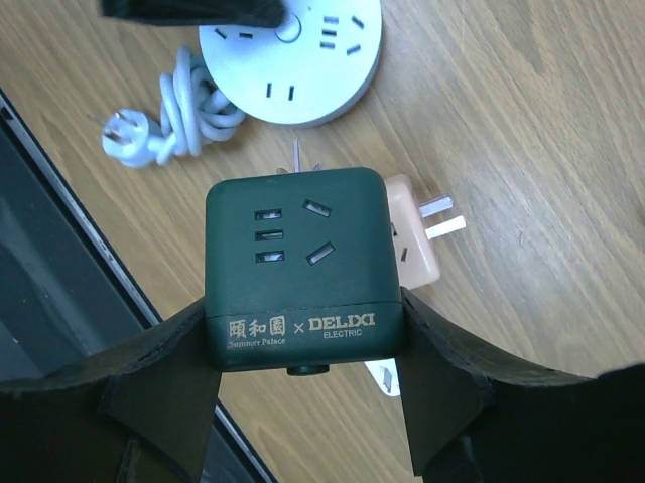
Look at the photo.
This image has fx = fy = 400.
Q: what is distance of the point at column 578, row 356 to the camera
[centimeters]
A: 25.8 cm
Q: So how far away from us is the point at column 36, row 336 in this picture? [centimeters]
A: 35.2 cm
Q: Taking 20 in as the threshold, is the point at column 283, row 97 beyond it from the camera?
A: no
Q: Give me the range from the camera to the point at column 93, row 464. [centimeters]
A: 6.5 cm
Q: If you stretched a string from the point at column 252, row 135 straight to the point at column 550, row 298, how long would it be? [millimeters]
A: 221 mm
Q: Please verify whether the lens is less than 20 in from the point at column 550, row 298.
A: yes
